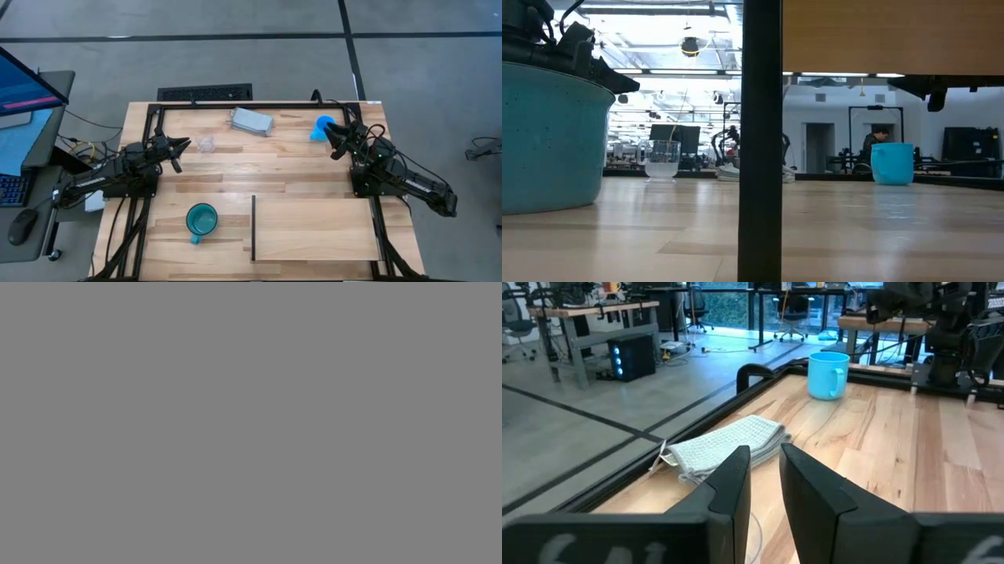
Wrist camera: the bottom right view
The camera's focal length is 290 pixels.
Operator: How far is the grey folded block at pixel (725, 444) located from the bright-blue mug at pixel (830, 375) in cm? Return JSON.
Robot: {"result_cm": 29.3}
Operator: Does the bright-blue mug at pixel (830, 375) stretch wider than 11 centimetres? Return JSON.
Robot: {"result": false}
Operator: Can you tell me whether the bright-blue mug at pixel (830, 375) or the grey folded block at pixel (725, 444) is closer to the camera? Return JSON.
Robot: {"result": "grey folded block"}
